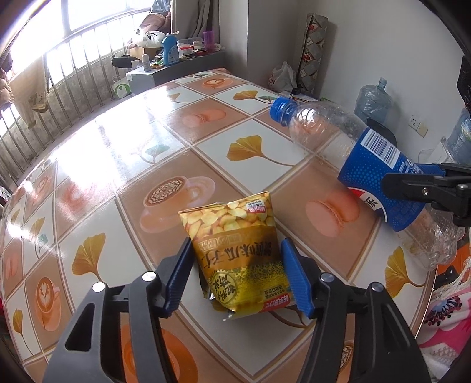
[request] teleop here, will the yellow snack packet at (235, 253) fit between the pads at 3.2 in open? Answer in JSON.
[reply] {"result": true}
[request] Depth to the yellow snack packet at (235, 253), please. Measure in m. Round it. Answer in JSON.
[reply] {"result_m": 0.10}
